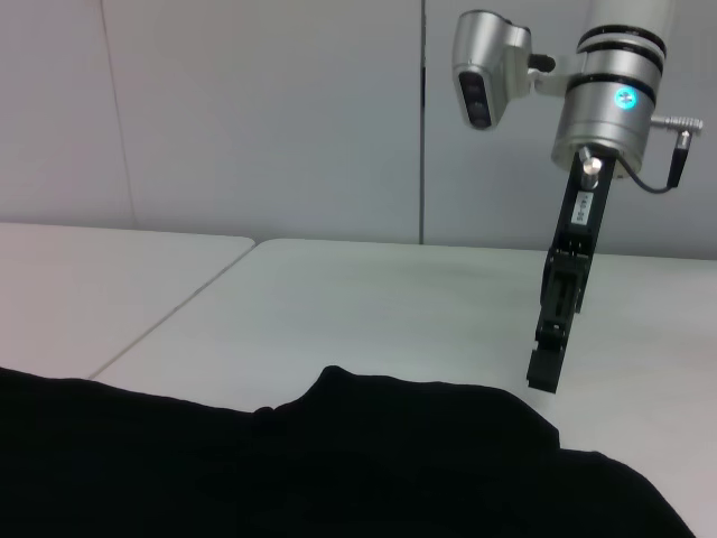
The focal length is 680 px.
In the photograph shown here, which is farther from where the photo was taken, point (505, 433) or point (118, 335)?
point (118, 335)

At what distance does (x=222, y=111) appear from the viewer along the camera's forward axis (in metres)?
0.829

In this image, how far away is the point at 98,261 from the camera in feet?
2.582

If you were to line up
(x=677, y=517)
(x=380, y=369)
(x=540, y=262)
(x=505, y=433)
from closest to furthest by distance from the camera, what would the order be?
(x=677, y=517) → (x=505, y=433) → (x=380, y=369) → (x=540, y=262)

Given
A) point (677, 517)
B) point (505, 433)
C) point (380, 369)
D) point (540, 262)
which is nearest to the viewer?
point (677, 517)

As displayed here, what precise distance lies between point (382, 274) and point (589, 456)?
0.364m

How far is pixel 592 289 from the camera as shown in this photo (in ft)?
2.207

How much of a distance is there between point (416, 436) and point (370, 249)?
40.0 cm

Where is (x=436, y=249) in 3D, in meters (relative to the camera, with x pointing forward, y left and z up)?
(0.801, -0.100, 0.028)

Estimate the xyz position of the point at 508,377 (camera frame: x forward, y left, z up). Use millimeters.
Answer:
(514, -118, -78)

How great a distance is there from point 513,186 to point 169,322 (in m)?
0.410

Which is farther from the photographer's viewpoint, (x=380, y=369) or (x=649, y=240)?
(x=649, y=240)

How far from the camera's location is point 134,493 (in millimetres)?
394

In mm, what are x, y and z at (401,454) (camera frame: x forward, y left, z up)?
(414, -31, -110)

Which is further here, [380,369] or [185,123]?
[185,123]

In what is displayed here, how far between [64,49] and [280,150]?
0.956ft

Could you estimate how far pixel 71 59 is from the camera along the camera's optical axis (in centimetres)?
84.5

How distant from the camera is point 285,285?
0.707 metres

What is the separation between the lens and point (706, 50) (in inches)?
27.14

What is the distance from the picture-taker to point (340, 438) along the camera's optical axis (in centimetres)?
43.4

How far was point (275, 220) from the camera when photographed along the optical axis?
86.7cm

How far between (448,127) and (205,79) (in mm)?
295

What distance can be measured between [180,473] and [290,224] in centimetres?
49.0
